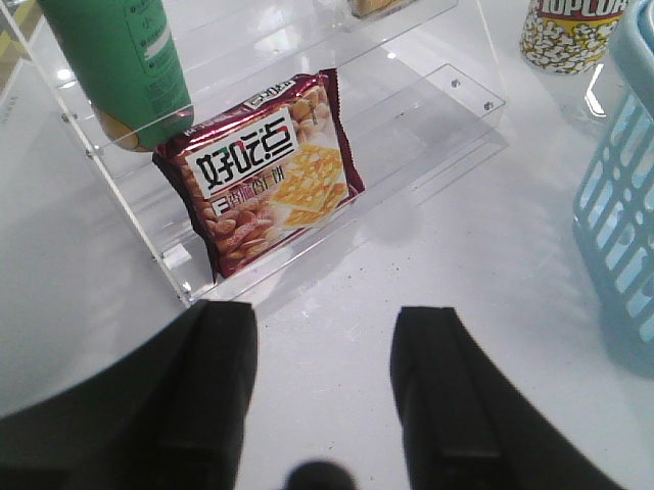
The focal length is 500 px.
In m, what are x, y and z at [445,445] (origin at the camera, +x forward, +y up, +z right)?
(0.074, -0.033, 0.017)

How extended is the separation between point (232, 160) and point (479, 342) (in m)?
0.227

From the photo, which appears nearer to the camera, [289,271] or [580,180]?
[289,271]

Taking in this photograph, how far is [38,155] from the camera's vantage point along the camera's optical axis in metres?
0.504

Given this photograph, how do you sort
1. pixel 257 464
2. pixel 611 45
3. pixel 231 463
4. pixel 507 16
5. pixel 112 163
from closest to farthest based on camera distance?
pixel 231 463
pixel 611 45
pixel 257 464
pixel 112 163
pixel 507 16

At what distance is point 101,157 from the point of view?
19.71 inches

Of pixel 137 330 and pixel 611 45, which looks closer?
pixel 611 45

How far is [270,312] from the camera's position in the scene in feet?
1.301

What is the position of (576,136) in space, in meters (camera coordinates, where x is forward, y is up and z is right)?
(0.499, 0.085, 0.246)

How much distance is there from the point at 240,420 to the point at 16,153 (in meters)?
0.518

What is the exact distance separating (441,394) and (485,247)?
1.189 feet

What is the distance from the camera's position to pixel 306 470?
33.1 cm

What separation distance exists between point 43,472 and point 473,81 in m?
0.561

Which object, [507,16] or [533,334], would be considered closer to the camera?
[533,334]

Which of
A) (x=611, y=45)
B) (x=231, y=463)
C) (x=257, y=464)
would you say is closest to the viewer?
(x=231, y=463)

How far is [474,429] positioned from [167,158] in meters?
0.292

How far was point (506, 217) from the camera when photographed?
1.459 ft

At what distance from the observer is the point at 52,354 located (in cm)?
38.1

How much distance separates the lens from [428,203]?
45.7 centimetres

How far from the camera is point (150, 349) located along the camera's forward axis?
9.2 centimetres

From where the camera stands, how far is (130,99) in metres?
0.323

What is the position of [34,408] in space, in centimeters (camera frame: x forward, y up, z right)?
(7.3, -2.7, -4.2)

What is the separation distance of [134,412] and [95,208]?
1.427 ft
